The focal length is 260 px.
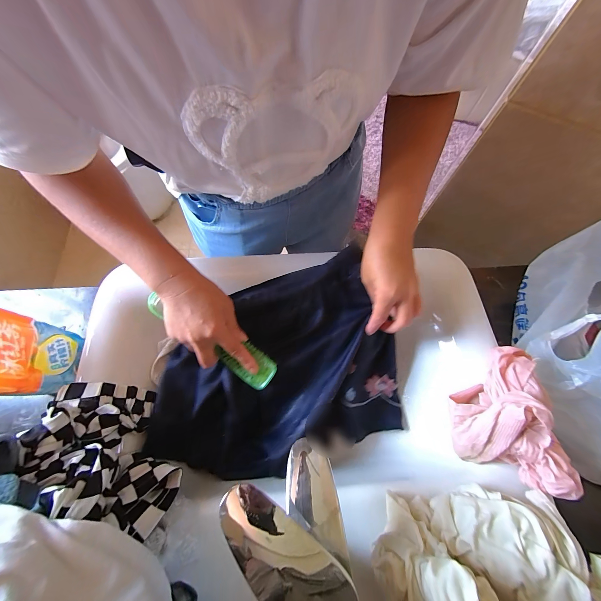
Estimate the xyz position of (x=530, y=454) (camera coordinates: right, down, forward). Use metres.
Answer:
(0.238, 0.159, 0.266)

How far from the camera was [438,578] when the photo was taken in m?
0.184

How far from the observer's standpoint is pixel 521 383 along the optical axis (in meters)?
0.285

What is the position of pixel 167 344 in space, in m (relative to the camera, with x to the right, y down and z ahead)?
(-0.191, 0.063, 0.369)

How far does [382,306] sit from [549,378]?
0.248 m

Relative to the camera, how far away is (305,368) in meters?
0.369

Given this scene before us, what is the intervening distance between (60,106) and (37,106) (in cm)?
1.4

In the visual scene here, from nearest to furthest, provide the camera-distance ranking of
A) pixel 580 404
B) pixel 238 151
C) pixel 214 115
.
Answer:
pixel 214 115 → pixel 238 151 → pixel 580 404

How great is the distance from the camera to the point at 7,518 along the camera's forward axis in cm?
17.7

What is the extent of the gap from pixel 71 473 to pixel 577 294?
66.4cm

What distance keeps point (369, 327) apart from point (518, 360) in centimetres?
17.3

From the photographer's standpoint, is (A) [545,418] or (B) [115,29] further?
(A) [545,418]

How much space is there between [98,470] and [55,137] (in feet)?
0.955

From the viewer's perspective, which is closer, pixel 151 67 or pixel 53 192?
pixel 151 67

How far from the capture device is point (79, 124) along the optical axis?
22.3cm

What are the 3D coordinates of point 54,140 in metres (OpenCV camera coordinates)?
(-0.204, -0.132, 0.213)

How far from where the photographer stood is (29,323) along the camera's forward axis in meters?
0.329

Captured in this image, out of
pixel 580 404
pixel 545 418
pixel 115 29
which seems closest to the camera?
pixel 115 29

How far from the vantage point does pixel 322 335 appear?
36.8cm

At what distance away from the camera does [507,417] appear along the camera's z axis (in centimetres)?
26.5

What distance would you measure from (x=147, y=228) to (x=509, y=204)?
2.363 feet

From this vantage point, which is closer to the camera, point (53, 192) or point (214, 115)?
point (214, 115)

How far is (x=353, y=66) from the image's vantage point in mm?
192
